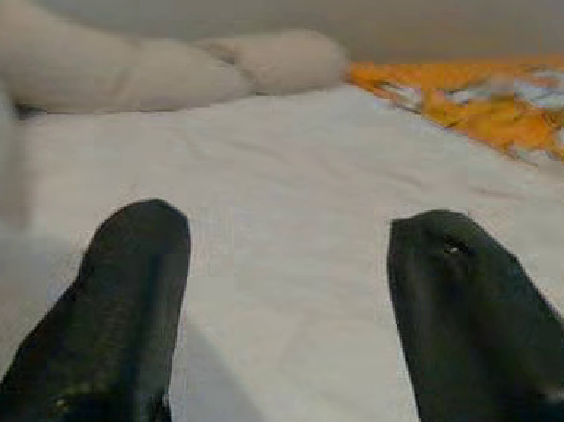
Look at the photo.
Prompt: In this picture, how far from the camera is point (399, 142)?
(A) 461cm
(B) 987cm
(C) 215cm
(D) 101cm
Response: (D) 101cm

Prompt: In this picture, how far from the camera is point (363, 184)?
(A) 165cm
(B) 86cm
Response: (B) 86cm

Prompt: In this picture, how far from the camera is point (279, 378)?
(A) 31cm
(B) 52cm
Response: (B) 52cm

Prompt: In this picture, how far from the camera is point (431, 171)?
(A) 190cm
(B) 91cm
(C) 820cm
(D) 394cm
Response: (B) 91cm

